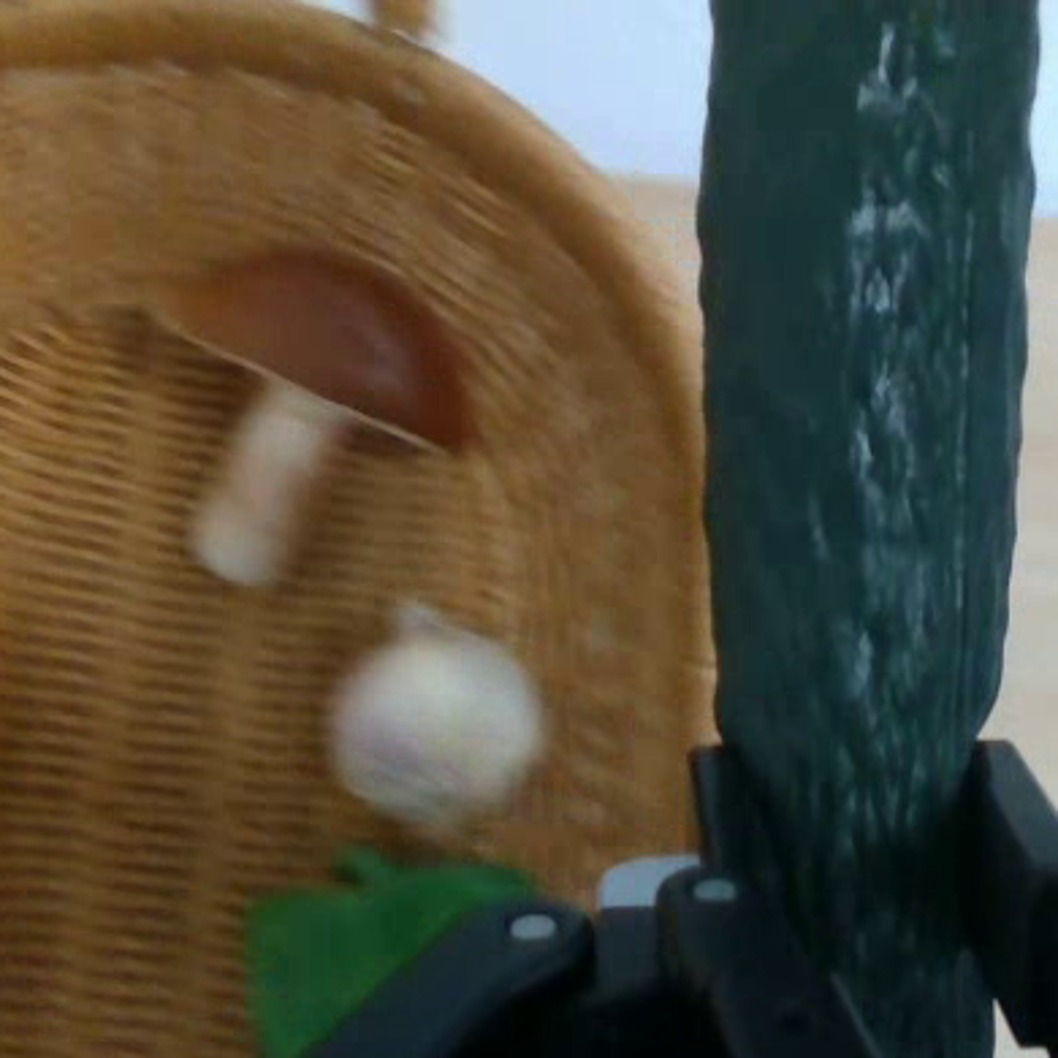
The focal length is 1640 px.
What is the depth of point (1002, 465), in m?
0.176
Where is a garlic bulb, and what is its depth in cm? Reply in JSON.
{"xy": [435, 717], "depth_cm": 36.9}
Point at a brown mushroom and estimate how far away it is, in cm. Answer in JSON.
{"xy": [307, 367], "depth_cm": 36.2}
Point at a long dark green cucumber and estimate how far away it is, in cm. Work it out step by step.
Location: (864, 438)
Endpoints: (710, 531), (1013, 545)
Span in pixels = √((1013 - 710)² + (545 - 531)²) = 303 px
Real span ≈ 3.3 cm
Distance from the camera = focal length × real span / span in pixels = 1640 × 3.3 / 303 = 17.9 cm
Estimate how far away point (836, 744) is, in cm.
17.6
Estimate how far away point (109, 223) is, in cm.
42.4
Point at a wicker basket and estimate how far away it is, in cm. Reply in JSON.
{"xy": [80, 112], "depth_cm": 40.3}
